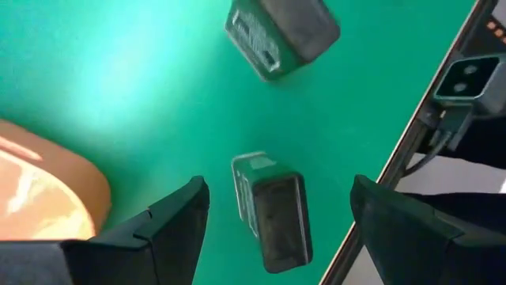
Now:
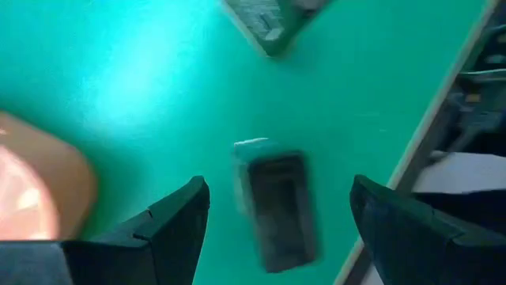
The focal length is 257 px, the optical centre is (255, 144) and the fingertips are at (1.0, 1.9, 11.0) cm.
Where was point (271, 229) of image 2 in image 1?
[272, 237]
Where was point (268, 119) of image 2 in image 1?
[265, 134]
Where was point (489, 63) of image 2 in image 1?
[455, 90]
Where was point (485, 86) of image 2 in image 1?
[452, 109]
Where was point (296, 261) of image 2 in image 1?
[292, 263]
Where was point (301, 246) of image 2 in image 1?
[297, 251]
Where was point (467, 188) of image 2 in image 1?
[441, 191]
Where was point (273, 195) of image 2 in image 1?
[274, 209]
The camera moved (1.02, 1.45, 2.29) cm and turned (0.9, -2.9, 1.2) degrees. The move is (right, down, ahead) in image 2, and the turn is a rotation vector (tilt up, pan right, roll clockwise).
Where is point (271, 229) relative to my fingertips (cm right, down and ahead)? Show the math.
Same point in image 1: (272, 237)
Lens distortion: small
Corrected for the turn = (272, 237) rotated by (-0.9, 2.9, -1.2) degrees = (287, 242)
Disparity in x = 287 - 271 = 16 px
Pixels from centre = 287 - 255 = 32 px
Depth = (focal length * move right - pixels from centre * move ahead) / disparity = (257 * 1.02 - 32 * 2.29) / 16 = (262.14 - 73.28) / 16 = 188.86 / 16 = 11.8 cm
Right of the camera = (x - centre x) * depth / focal length = (271 - 255) * 11.8 / 257 = 0.7 cm
Down from the camera = (y - centre y) * depth / focal length = (229 - 144) * 11.8 / 257 = 3.9 cm
Offset = (right, down, depth) - fingertips = (0.7, 3.9, 11.8) - (1.0, 1.9, 11.0) = (-0.3, 2.0, 0.8) cm
Would the fingertips close on that exact spot? no
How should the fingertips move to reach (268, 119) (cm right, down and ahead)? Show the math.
Same point in image 1: (265, 134)
Lens distortion: small
Corrected for the turn = (265, 134) rotated by (-0.9, 2.9, -1.2) degrees = (278, 138)
Disparity in y = 138 - 119 = 19 px
Pixels from centre = 138 - 144 = -6 px
Depth = (focal length * move down - pixels from centre * move ahead) / disparity = (257 * 1.45 - (-6) * 2.29) / 19 = (372.65 - (-13.74)) / 19 = 386.39 / 19 = 20.3 cm
Right of the camera = (x - centre x) * depth / focal length = (268 - 255) * 20.3 / 257 = 1.0 cm
Down from the camera = (y - centre y) * depth / focal length = (119 - 144) * 20.3 / 257 = -2.0 cm
Offset = (right, down, depth) - fingertips = (1.0, -2.0, 20.3) - (1.0, 1.9, 11.0) = (0.0, -3.9, 9.3) cm
Would the fingertips close on that exact spot? no
